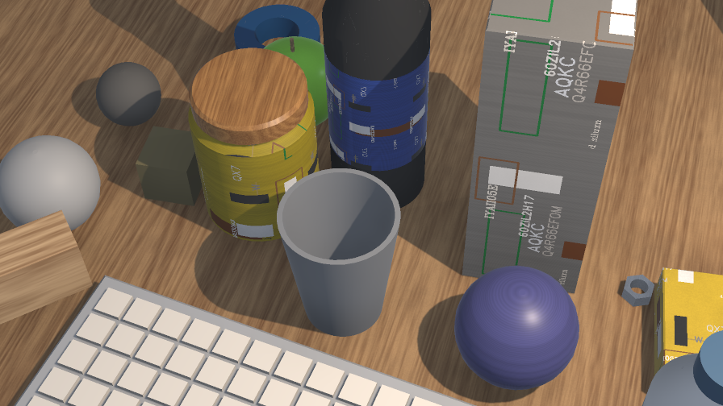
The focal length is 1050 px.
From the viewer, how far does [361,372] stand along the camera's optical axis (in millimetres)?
573

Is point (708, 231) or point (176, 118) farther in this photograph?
point (176, 118)

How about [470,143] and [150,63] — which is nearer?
[470,143]

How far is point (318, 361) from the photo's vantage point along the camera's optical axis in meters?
0.578

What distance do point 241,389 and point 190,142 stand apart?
0.568 ft

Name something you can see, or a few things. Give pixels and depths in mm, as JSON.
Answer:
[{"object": "nut", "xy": [641, 284], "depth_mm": 618}, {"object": "cup", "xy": [340, 232], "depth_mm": 605}, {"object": "ball", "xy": [516, 327], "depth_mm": 533}, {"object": "jar", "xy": [251, 138], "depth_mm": 574}]

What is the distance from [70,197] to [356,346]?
0.623ft

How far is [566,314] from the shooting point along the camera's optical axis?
0.544 m

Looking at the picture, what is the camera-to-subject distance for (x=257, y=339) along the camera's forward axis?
1.927 ft

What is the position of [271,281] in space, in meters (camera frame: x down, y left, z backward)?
(0.047, 0.054, -0.629)

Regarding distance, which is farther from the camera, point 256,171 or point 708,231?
point 708,231

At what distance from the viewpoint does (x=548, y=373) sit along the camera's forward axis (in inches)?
21.42

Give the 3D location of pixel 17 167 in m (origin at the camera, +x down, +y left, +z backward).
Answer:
(-0.021, 0.201, -0.613)

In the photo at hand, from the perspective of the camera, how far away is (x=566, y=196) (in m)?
0.555

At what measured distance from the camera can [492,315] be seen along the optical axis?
21.21 inches

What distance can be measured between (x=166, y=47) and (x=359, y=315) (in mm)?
287

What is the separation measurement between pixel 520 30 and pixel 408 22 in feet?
0.295

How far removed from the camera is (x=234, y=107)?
57.9cm
